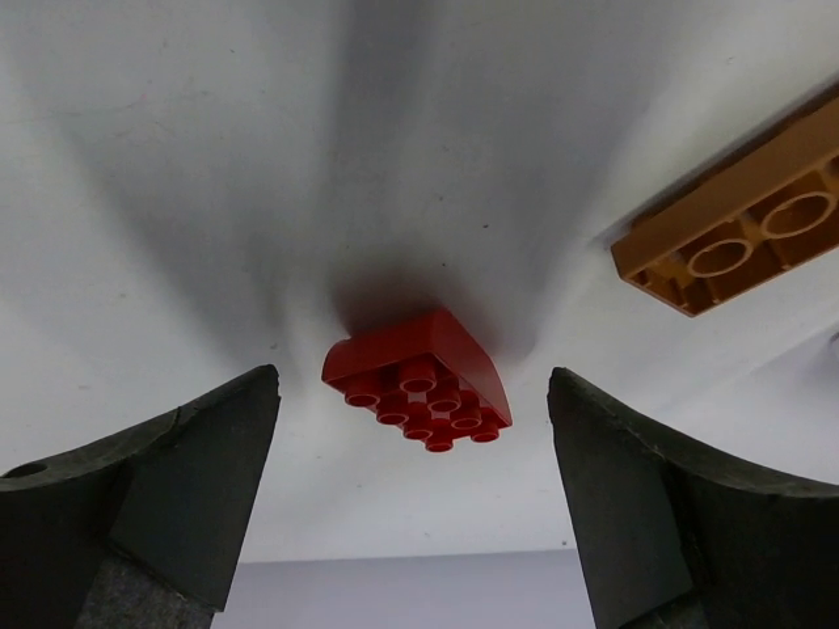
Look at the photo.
Sideways, where's the orange-brown brick located at 734,229 compared to the fingertips (inches)?
Right 2.7 inches.
Quick sanity check: is the red brick located at 433,358 closer than 0.5 inches to the end effector tips? Write 1 for yes and 0 for no.
0
